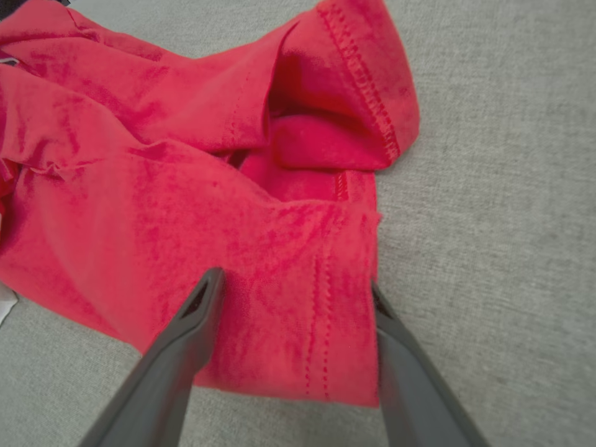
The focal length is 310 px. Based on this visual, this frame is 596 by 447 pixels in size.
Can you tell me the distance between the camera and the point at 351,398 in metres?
0.078

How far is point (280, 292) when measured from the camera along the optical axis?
9.1 cm

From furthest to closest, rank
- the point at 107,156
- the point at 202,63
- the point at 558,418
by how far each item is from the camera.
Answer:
the point at 202,63, the point at 107,156, the point at 558,418

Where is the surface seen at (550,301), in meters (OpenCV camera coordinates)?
(0.071, 0.022, 0.087)

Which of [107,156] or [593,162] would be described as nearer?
[593,162]

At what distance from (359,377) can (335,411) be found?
0.025 m

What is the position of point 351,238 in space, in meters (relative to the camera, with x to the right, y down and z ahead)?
(0.015, 0.004, 0.090)

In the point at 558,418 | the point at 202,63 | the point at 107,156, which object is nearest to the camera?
the point at 558,418

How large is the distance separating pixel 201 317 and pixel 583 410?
0.333ft

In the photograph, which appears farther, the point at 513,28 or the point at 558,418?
the point at 513,28

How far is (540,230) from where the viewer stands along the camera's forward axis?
9.6 centimetres

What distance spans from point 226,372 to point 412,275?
6.7 centimetres

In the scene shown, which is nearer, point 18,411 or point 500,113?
point 500,113

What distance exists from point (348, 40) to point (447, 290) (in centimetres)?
8.0

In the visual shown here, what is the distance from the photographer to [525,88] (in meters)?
0.119

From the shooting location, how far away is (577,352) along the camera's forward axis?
81 mm

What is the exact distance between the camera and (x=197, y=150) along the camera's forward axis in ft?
0.384

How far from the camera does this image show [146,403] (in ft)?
0.183

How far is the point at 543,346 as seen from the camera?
8.4 cm

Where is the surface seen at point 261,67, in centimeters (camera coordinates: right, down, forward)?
(-1.2, -5.0, 10.2)

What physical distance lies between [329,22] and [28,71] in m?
0.180

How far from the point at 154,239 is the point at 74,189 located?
67mm

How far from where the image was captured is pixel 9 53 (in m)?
0.170
